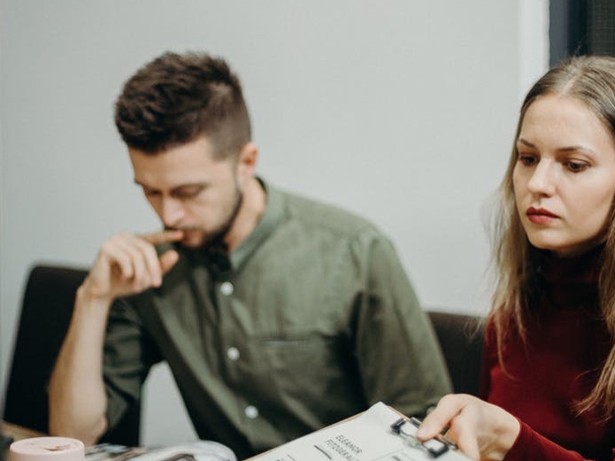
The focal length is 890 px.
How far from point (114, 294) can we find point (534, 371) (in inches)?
29.8

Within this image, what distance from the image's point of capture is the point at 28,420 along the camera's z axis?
6.92 ft

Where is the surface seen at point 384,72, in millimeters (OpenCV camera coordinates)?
(185, -381, 2136)

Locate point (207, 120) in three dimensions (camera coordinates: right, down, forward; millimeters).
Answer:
(-181, -199, 1612)

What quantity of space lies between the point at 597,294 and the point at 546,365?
0.13 meters

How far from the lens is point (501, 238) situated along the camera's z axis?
1437 mm

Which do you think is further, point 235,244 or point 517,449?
point 235,244

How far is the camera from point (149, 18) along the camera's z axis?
8.59 ft

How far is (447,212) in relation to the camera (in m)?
2.07

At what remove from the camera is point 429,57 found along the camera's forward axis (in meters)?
2.06

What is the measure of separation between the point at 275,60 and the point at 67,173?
93cm

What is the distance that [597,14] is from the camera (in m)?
1.79

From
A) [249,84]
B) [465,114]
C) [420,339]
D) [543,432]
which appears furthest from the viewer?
[249,84]

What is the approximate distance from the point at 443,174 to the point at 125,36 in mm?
1165

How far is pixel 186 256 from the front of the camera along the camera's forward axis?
172 cm

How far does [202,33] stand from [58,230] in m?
0.90

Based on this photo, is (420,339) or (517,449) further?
(420,339)

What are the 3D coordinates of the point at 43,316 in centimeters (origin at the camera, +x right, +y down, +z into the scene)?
(-62, 20, 212)

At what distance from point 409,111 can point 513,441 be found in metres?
1.14

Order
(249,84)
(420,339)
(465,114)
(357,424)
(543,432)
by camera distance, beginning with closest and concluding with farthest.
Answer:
(357,424) → (543,432) → (420,339) → (465,114) → (249,84)

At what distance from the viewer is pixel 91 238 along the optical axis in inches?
113

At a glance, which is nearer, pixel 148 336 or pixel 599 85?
pixel 599 85

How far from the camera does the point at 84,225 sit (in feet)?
9.44
